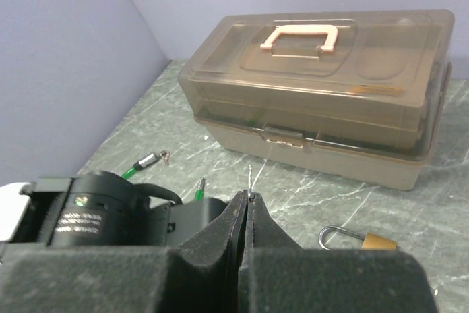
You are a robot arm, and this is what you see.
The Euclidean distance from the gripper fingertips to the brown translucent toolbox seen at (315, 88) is 288 mm.
